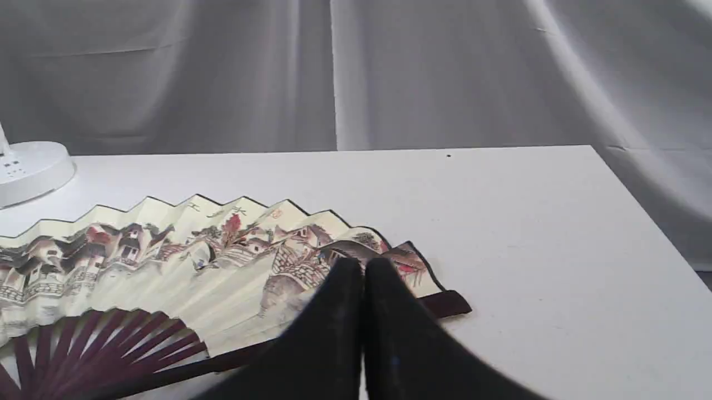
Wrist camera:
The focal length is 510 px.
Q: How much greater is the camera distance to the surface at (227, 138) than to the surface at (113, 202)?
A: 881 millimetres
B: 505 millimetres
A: A: 881 millimetres
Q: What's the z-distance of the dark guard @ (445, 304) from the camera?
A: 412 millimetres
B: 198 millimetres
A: A: 412 millimetres
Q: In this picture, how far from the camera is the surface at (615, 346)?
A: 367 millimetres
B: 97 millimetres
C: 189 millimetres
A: A: 367 millimetres
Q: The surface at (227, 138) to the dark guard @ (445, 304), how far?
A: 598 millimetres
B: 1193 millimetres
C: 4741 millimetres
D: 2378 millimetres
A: B: 1193 millimetres
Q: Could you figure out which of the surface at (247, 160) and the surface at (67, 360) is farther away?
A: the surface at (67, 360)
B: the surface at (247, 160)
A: B: the surface at (247, 160)
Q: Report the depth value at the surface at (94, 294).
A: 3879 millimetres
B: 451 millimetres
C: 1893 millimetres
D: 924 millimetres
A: B: 451 millimetres
